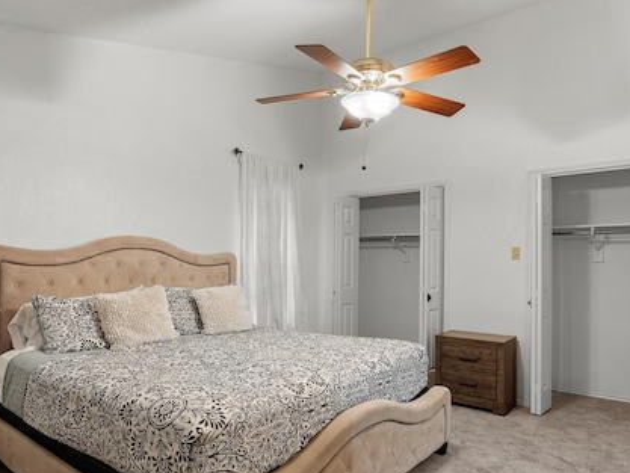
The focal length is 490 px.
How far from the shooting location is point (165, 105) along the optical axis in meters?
4.11

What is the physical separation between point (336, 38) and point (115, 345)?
119 inches

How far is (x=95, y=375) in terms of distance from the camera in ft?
7.18

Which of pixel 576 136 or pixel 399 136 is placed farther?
pixel 399 136

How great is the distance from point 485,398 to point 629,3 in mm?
3152

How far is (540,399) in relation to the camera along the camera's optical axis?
148 inches

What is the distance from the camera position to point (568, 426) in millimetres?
3455

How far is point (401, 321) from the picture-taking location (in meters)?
5.58

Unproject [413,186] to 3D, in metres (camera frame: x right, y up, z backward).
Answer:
(0.95, 0.47, -4.78)

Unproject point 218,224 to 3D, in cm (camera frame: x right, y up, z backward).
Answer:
(-86, 10, -442)

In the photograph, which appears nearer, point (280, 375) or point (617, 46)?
point (280, 375)

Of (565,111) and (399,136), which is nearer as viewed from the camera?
(565,111)

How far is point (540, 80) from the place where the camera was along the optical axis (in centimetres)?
413

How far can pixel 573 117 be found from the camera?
12.9 feet

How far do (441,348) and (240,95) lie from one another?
2.92 metres

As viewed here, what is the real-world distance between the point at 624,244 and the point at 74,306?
424cm

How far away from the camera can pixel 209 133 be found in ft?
14.5

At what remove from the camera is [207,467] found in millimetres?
1548

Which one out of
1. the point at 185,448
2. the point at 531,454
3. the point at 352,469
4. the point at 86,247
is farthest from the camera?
the point at 86,247

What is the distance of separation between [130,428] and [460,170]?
144 inches

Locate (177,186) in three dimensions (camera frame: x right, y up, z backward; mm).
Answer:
(-1146, 408, -4151)

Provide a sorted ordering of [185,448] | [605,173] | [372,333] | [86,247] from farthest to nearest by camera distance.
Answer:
1. [372,333]
2. [605,173]
3. [86,247]
4. [185,448]

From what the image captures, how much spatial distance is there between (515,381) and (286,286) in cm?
228
